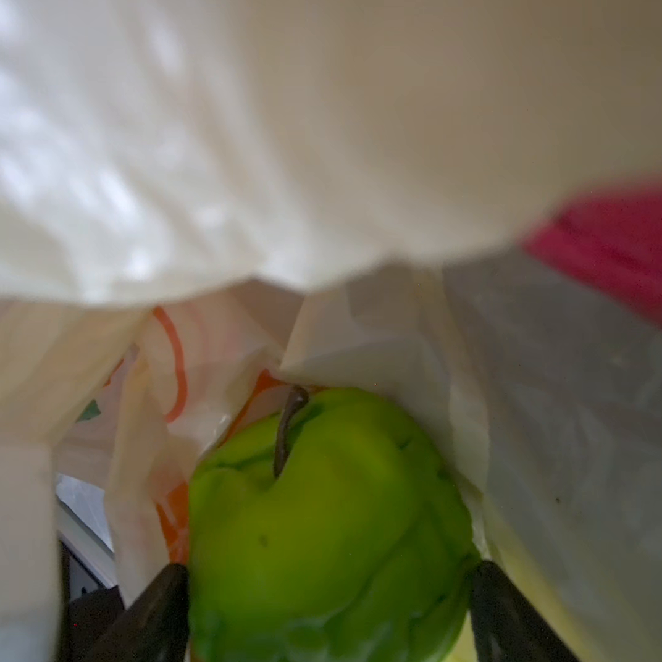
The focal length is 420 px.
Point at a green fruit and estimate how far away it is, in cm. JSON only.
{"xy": [334, 559], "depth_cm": 8.4}
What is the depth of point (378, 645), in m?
0.085
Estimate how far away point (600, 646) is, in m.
0.103
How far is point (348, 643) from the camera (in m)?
0.084
